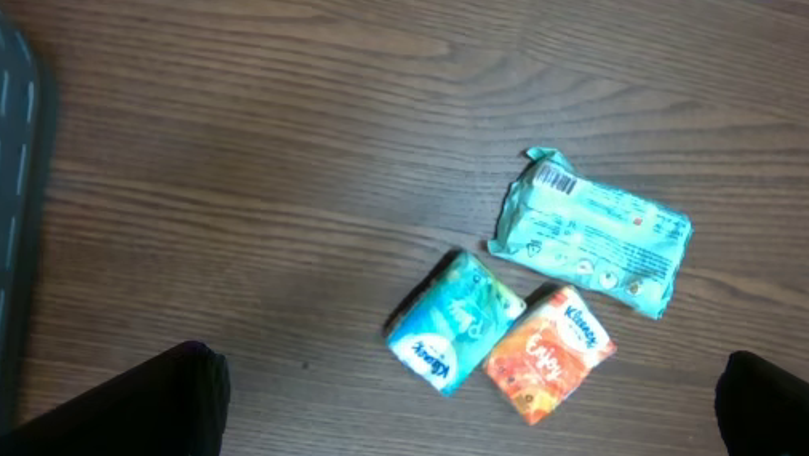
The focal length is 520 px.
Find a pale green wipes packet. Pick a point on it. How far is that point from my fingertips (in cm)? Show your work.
Where the fingertips would meet: pixel (462, 374), depth: about 9.5 cm
Pale green wipes packet: pixel (587, 234), depth: about 33.0 cm
Forward = object depth - fingertip depth = 33.0 - 9.5 = 23.5 cm
Right of the fingertips: about 7.7 cm
Down from the fingertips: about -0.6 cm
Straight-line distance = sqrt(forward^2 + right^2 + down^2) = sqrt(23.5^2 + 7.7^2 + (-0.6)^2) = 24.7 cm
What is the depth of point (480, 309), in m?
0.31
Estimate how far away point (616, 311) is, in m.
0.36
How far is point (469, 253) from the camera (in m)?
0.32
